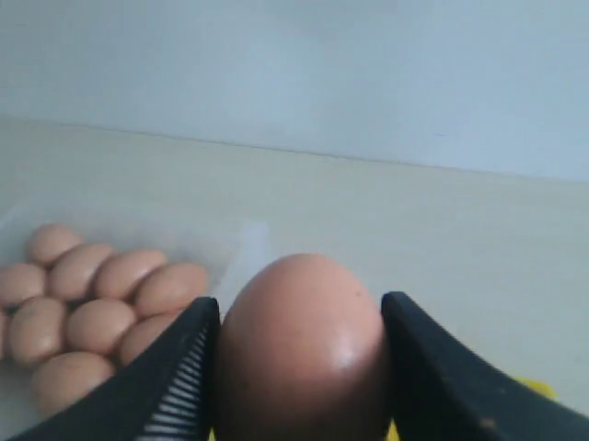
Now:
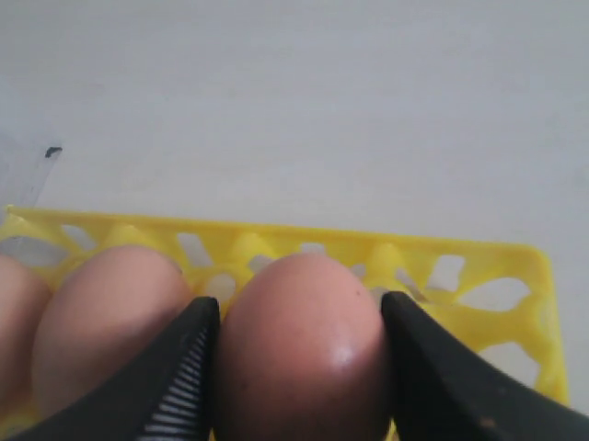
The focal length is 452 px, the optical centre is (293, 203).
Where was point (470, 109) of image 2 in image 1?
[525, 306]
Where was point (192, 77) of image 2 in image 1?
[355, 256]
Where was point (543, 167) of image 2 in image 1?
[568, 349]
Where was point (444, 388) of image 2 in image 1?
on the gripper
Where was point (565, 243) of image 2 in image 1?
[579, 395]
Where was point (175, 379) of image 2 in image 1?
on the gripper
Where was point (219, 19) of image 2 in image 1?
[371, 225]
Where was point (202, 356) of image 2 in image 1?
on the gripper
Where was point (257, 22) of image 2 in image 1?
[394, 231]
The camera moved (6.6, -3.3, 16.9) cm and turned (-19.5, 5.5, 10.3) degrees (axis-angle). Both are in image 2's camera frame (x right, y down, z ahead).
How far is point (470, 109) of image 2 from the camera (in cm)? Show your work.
Same point in image 1: (525, 306)
Lens distortion: small
Without the rotation = (525, 306) rotated by (19.5, -5.5, -10.3) degrees = (472, 112)
Shift in y = 112 - 109 = 3 px, too small to triangulate
Estimated depth ~ 21.5 cm
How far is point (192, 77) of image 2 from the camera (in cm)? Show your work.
Same point in image 1: (355, 256)
Lens distortion: small
Without the rotation = (355, 256) rotated by (19.5, -5.5, -10.3) degrees = (306, 93)
Shift in x = 306 - 192 = 114 px
Pixels from centre = 306 - 293 = 13 px
Depth = (focal length * move right - pixels from centre * move ahead) / shift = (452 * 6.6 - 13 * 16.9) / 114 = (2983.2 - 219.7) / 114 = 2763.5 / 114 = 24.2 cm
